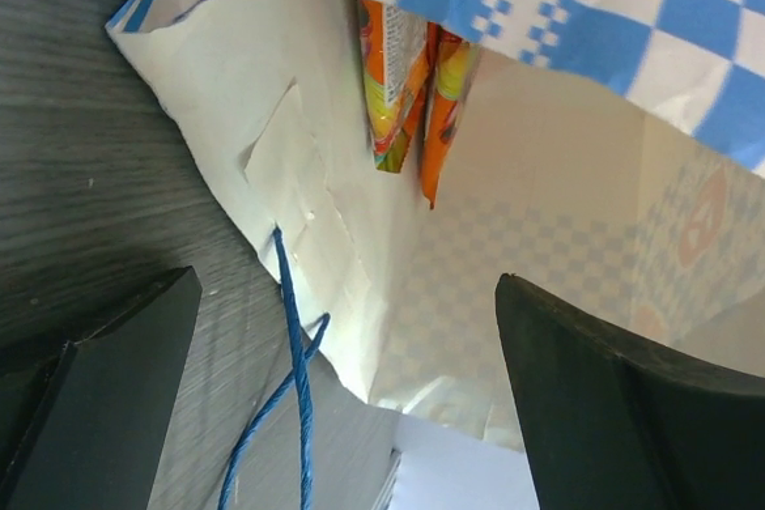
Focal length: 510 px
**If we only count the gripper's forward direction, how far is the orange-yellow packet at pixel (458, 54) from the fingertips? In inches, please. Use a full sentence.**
The forward distance from the fingertips along the gripper's pointing direction to the orange-yellow packet at pixel (458, 54) is 5.1 in.

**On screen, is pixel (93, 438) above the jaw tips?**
No.

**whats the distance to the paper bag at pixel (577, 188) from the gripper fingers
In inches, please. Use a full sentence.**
The straight-line distance between the gripper tips and the paper bag is 9.6 in.

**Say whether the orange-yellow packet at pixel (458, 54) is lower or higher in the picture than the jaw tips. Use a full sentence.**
The orange-yellow packet at pixel (458, 54) is higher in the picture.

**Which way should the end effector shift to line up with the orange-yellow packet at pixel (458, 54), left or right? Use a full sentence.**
Compared with the jaws, the orange-yellow packet at pixel (458, 54) is off to the right.

